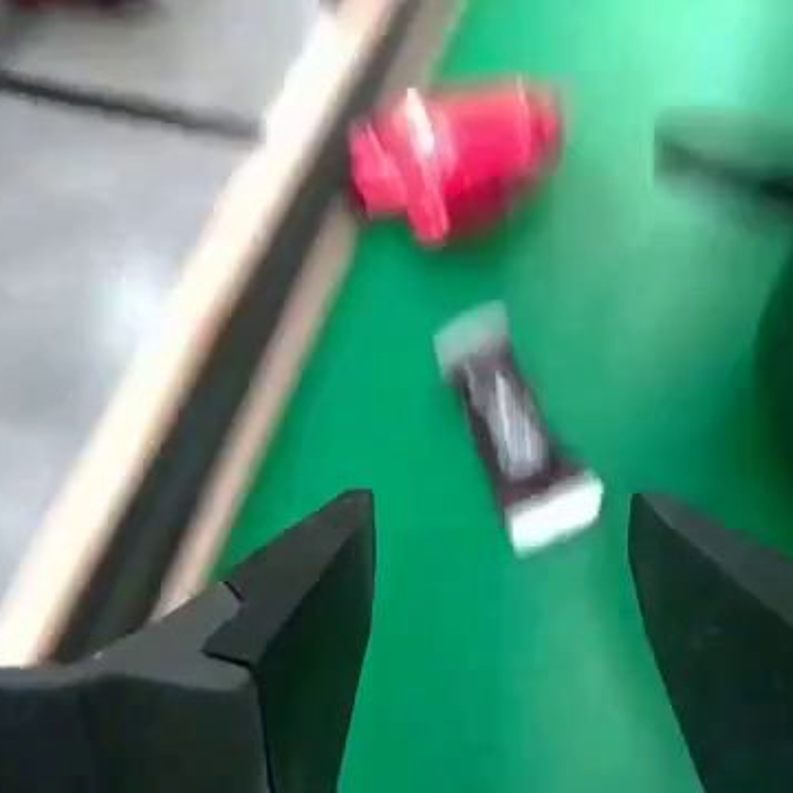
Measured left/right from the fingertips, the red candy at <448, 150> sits 1.0 centimeters left.
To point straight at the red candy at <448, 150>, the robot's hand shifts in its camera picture up.
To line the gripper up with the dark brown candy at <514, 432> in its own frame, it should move 1.2 centimeters right and 3.8 centimeters down.
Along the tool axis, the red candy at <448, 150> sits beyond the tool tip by 20.7 centimeters.
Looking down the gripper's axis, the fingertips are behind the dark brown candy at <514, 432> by 13.2 centimeters.
